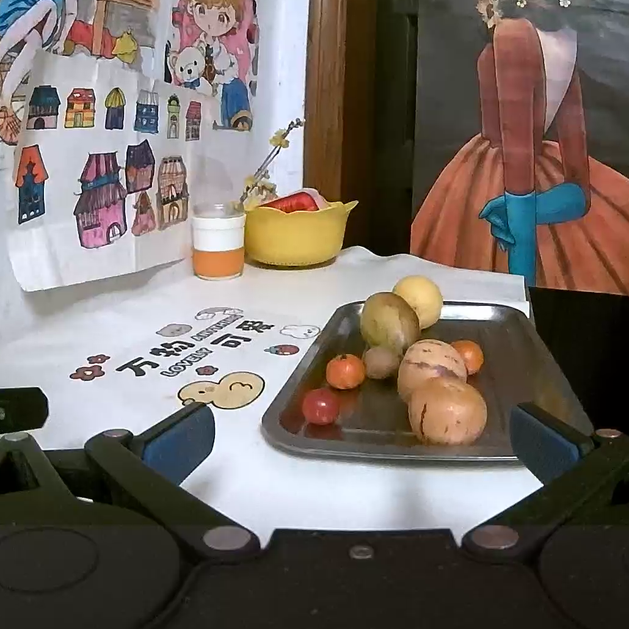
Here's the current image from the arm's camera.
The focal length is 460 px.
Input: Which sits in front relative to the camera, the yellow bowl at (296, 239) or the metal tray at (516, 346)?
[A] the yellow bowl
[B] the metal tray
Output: [B]
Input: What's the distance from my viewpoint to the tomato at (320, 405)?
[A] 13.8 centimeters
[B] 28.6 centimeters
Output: [B]
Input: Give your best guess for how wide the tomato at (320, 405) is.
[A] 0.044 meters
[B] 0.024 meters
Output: [B]
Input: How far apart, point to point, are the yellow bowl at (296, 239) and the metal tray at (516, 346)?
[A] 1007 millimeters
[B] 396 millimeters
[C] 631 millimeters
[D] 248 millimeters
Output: [B]
